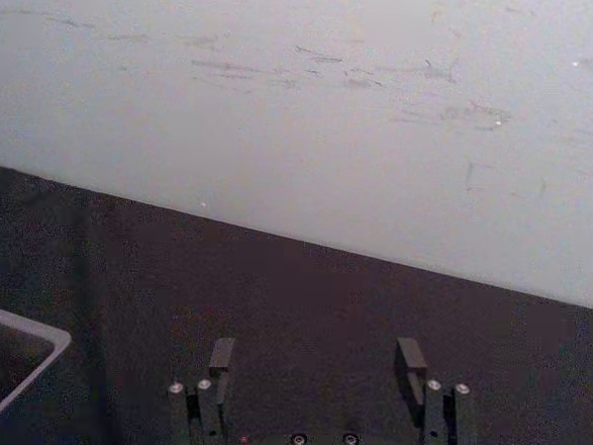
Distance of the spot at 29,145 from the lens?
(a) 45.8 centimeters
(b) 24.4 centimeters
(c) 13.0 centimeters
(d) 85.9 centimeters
(a)
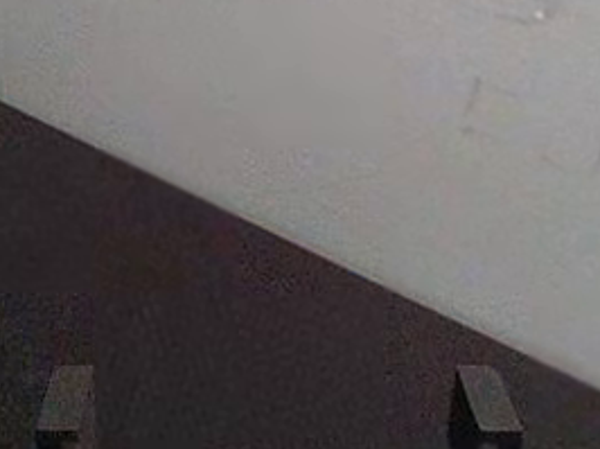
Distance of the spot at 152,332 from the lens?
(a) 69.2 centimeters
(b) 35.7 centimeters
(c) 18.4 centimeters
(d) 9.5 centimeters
(b)
